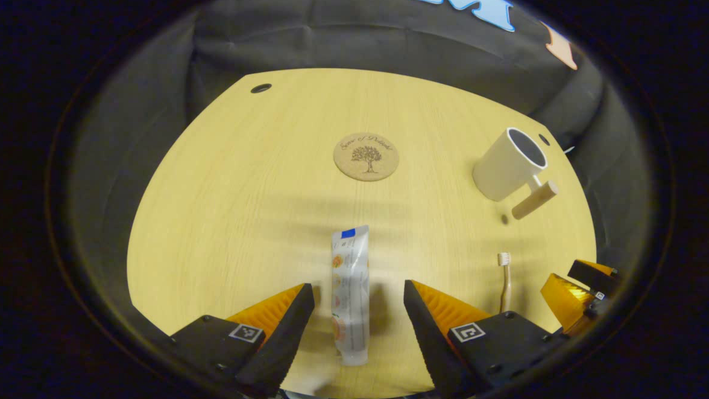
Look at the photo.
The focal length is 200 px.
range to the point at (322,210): 24.8 centimeters.
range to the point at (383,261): 21.9 centimeters.
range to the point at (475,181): 27.8 centimeters.
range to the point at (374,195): 26.5 centimeters.
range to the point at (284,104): 37.4 centimeters.
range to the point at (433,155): 31.5 centimeters.
